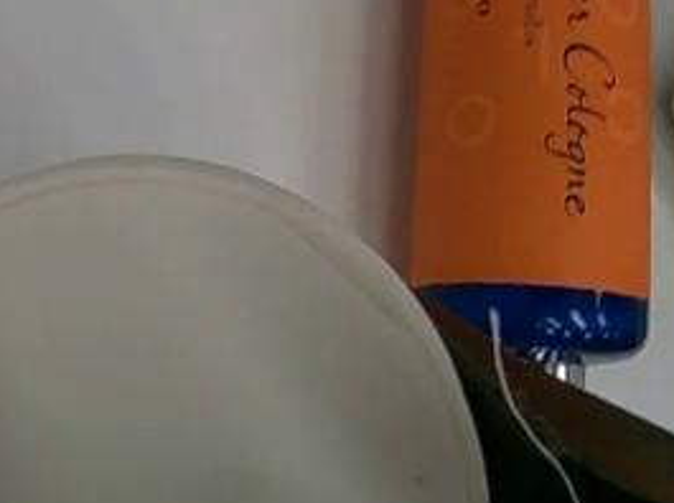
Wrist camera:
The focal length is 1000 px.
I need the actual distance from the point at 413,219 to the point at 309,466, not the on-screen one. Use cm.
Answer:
19.3 cm.
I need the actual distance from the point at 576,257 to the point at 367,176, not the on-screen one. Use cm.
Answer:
6.1 cm.
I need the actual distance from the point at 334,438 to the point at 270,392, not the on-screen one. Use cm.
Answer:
0.5 cm.
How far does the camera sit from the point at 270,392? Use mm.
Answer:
66 mm.
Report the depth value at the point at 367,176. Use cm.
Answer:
26.8 cm.
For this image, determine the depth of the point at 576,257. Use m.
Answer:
0.231 m.
